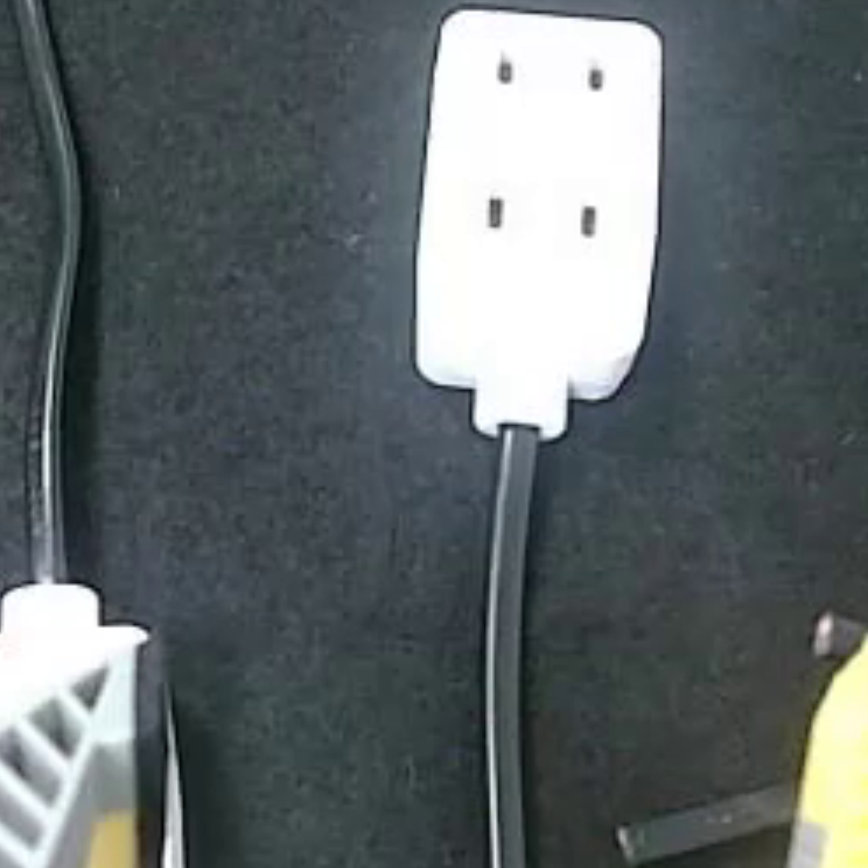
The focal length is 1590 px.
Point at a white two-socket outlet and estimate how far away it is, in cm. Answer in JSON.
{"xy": [540, 187], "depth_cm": 20.0}
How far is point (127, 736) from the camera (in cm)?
11.6
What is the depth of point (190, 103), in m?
0.227
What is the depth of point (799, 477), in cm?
20.5
